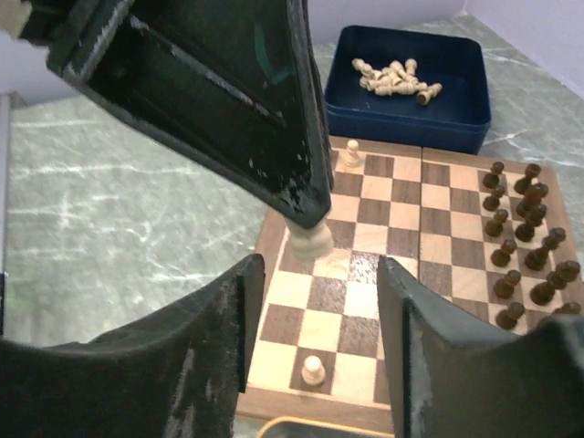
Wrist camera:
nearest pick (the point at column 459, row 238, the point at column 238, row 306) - The point at column 238, row 306.
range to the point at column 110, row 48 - 0.107 meters.
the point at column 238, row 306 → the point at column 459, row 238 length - 0.286 meters.
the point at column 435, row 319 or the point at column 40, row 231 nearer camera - The point at column 435, row 319.
